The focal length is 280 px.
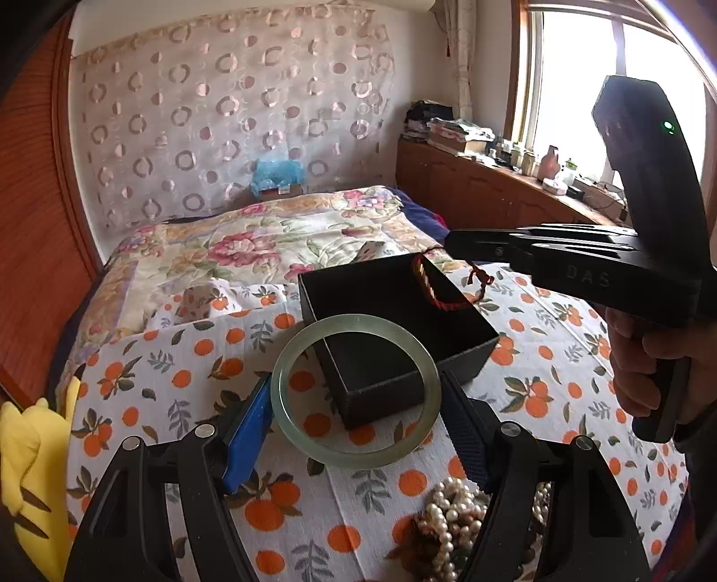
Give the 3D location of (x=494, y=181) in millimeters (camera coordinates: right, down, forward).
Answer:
(756, -685, 1293)

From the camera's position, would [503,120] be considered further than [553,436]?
Yes

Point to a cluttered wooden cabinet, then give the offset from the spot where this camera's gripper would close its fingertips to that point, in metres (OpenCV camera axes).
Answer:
(484, 184), offset (0.728, -0.728, 1.231)

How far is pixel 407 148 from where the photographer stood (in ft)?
6.170

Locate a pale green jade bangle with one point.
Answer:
[359, 459]

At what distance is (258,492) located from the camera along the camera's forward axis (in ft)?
0.485

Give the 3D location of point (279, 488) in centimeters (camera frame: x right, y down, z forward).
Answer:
(-5.4, 12.6, 15.3)

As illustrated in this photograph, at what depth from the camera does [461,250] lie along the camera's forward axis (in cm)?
16.0

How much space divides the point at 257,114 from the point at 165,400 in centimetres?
190.9

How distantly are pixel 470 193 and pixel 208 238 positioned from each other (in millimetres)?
1449

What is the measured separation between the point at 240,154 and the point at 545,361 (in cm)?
198.7

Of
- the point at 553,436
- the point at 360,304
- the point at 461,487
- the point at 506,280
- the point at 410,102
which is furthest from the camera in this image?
the point at 410,102

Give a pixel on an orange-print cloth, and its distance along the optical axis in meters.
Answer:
[202,358], 0.228 meters

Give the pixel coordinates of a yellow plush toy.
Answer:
[32,470]

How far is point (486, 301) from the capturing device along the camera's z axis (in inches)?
12.26

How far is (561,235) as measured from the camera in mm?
135

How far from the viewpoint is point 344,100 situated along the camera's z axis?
156.3 centimetres

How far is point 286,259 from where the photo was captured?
88.0 centimetres

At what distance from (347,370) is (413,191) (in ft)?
6.739

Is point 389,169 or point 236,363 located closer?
point 236,363

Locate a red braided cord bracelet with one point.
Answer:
(424, 280)

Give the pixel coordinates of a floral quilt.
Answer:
(251, 242)

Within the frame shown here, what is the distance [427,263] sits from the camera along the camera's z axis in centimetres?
26.5
